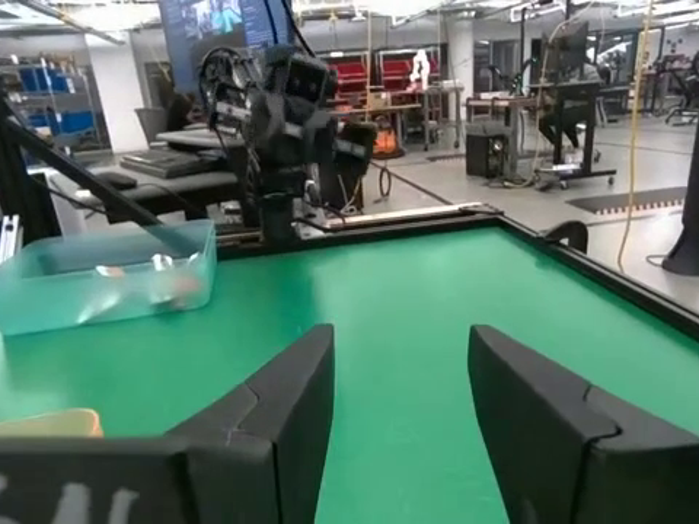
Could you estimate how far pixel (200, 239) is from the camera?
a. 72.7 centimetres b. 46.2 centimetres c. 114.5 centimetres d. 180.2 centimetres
a
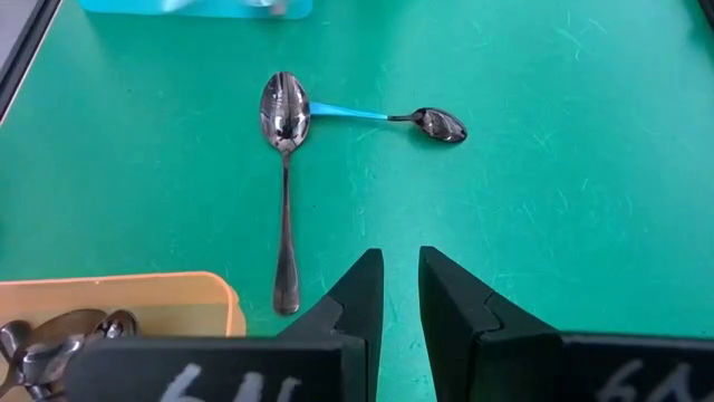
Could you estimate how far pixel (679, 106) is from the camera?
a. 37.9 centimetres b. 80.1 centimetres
a
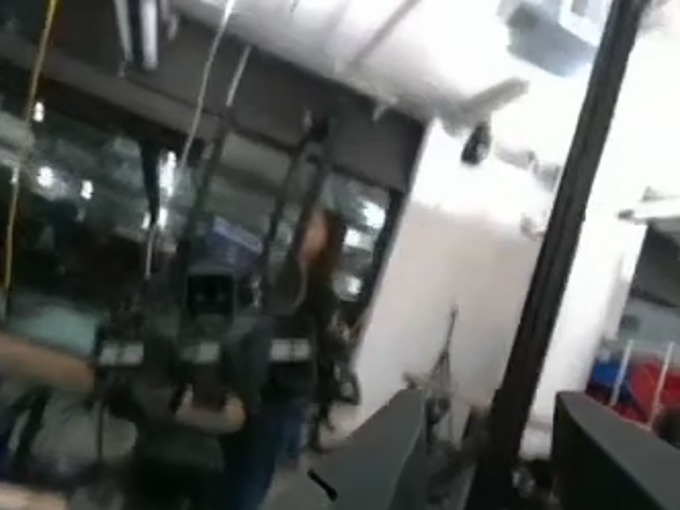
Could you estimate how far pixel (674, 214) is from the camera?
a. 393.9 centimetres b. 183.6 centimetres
a
